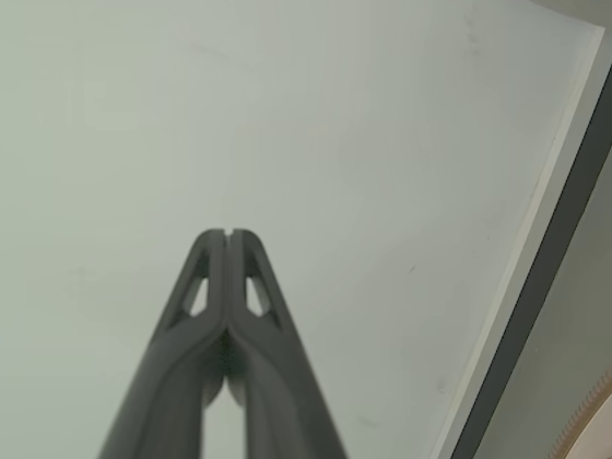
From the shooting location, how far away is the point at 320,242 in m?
0.654

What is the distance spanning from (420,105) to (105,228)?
0.377m

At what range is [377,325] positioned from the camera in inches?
29.00

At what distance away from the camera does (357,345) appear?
0.749 m

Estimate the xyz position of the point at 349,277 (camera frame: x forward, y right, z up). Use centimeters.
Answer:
(68.7, 5.2, -5.9)

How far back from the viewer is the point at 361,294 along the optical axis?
27.76 inches

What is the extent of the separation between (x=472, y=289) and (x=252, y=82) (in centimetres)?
40.4

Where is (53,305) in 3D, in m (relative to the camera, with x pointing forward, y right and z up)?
(0.627, -0.312, -0.094)

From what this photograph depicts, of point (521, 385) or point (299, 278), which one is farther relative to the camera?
point (521, 385)

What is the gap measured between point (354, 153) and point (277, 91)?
4.52 inches

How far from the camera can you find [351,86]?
0.567 meters

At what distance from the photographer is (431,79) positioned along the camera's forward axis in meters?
0.580

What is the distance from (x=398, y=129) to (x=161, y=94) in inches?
10.22

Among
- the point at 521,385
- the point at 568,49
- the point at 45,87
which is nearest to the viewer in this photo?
the point at 45,87

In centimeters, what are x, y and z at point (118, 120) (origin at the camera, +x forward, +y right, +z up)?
(53.4, -19.6, 11.4)

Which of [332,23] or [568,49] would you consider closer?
[332,23]

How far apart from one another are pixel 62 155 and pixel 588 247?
0.628 metres

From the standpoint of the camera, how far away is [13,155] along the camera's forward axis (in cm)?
52.8

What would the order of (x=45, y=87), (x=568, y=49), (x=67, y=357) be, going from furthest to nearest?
1. (x=67, y=357)
2. (x=568, y=49)
3. (x=45, y=87)

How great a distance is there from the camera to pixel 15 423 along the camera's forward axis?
0.709 meters

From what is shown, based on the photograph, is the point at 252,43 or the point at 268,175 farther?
the point at 268,175

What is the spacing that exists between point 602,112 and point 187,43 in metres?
0.465

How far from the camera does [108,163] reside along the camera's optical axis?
0.553 m
